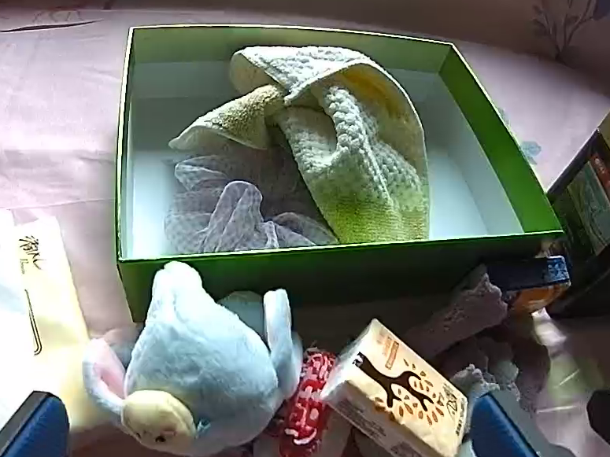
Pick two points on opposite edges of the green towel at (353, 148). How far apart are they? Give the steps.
Real size ≈ 16.4 cm
Opposite edges: (230, 80), (428, 190)
Size in the image = √((428 - 230)² + (190 - 80)²) = 227 px
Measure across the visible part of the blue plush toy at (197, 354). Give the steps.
Real size ≈ 6.6 cm
Opposite edges: (149, 308), (269, 422)
Size in the image = √((269 - 149)² + (422 - 308)²) = 166 px
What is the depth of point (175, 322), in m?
0.179
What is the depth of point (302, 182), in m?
0.309
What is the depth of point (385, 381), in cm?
21.5
